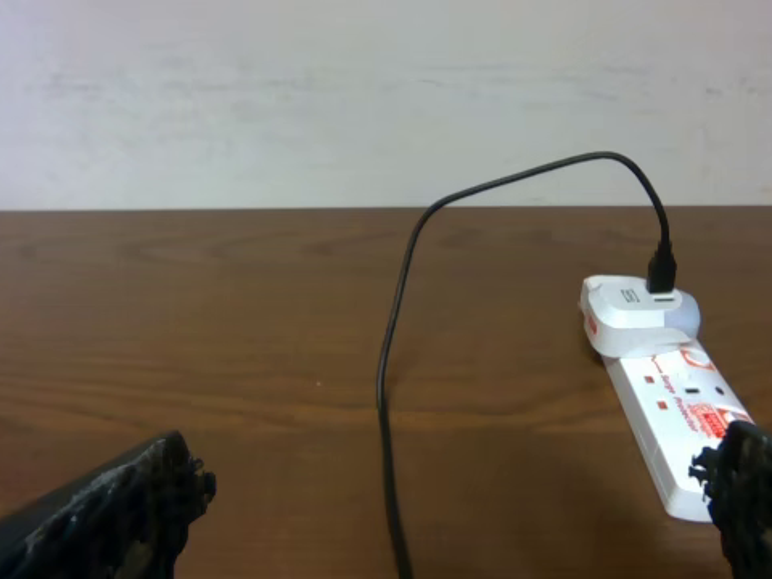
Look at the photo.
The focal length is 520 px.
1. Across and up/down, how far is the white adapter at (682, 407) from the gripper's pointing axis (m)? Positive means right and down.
0.137, 0.118
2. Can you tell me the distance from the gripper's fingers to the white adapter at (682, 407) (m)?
0.252
